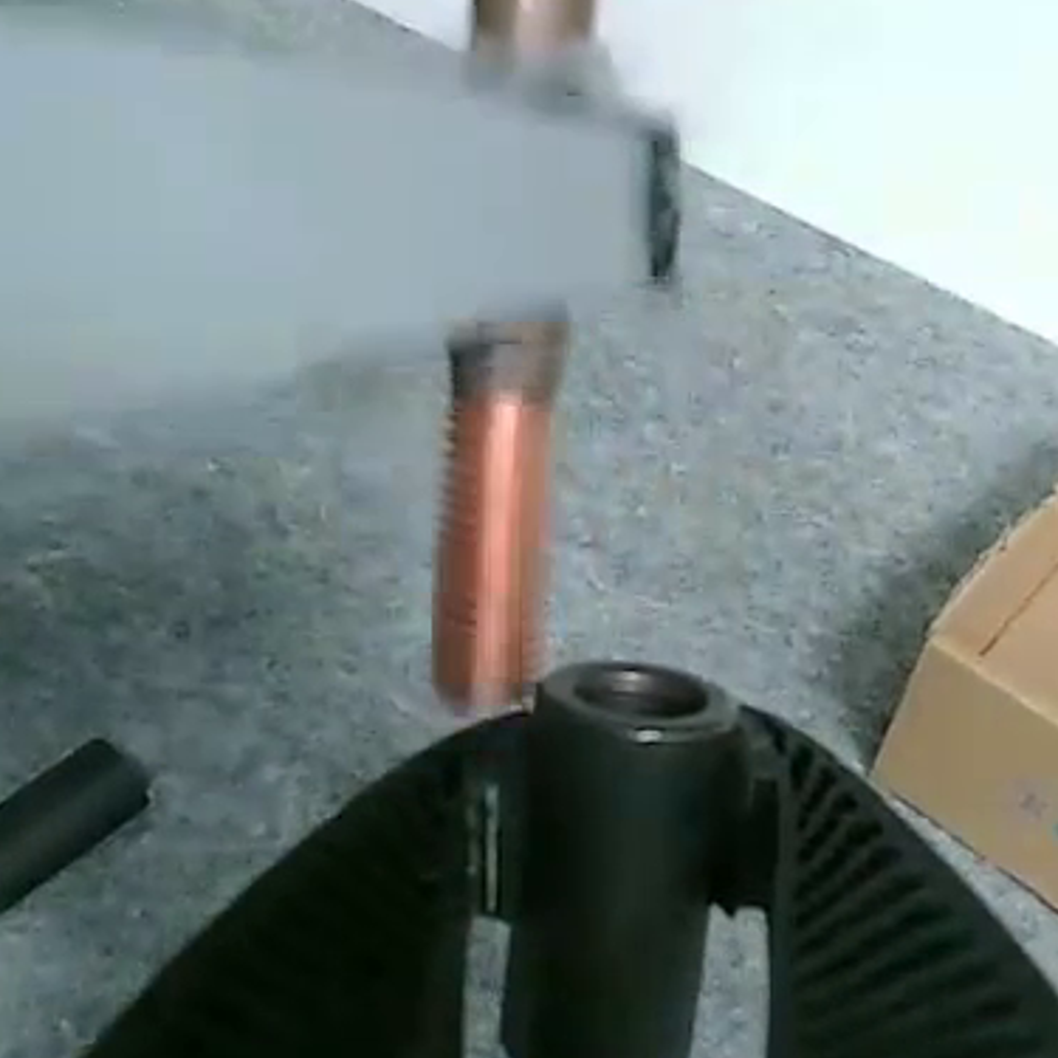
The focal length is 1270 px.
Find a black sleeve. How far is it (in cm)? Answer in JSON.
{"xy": [610, 912], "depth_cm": 11.7}
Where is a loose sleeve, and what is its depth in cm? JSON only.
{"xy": [46, 822], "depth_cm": 24.4}
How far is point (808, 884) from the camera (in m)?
0.104
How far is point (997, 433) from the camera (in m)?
0.435
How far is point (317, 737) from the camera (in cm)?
28.4
